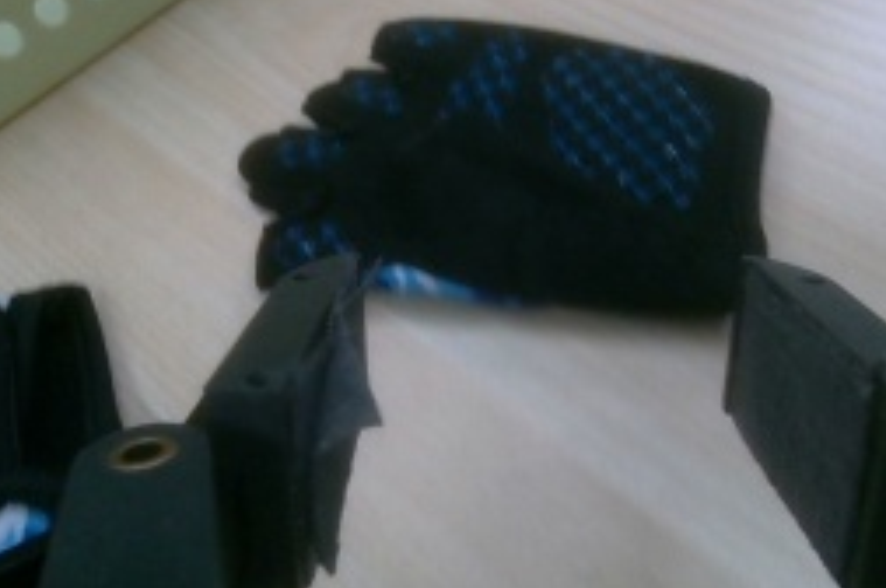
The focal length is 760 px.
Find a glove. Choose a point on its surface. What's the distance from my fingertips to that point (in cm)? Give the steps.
Where the fingertips would meet: pixel (538, 303), depth ≈ 11.2 cm
Glove: pixel (527, 162), depth ≈ 17.7 cm
Forward = object depth - fingertip depth = 17.7 - 11.2 = 6.5 cm
Right of the fingertips ≈ 0.2 cm
Down from the fingertips ≈ -2.9 cm
Total distance = √(forward² + right² + down²) = √(6.5² + 0.2² + (-2.9)²) = 7.1 cm
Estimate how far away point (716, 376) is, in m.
0.162
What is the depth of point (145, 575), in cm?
5.3
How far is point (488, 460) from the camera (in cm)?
15.6
